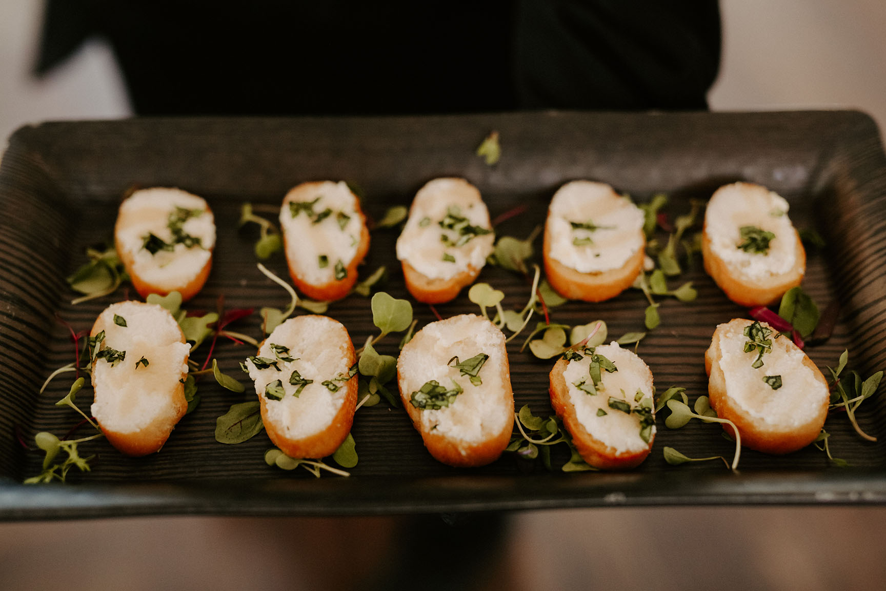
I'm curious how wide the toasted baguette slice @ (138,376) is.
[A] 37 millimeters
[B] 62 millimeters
[A] 37 millimeters
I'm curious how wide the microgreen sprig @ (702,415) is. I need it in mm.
17 millimeters.
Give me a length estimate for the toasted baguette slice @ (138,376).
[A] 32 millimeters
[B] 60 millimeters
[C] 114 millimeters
[B] 60 millimeters
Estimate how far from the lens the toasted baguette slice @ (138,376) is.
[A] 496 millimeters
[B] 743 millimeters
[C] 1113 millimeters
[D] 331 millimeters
[D] 331 millimeters
